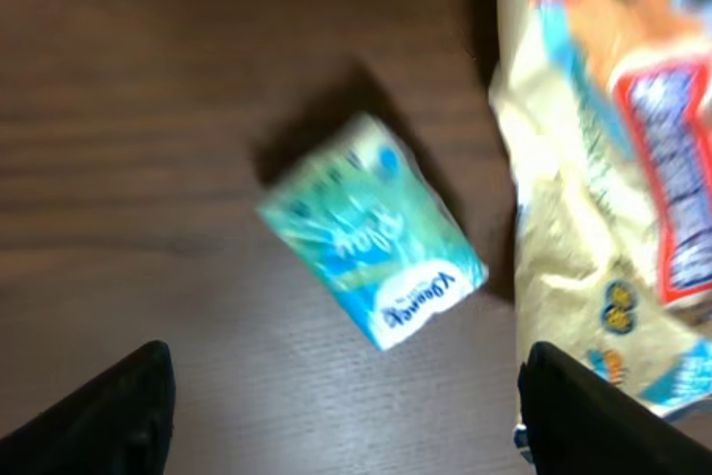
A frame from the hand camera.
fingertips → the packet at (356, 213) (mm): 79
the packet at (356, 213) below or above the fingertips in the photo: above
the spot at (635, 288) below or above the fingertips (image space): above
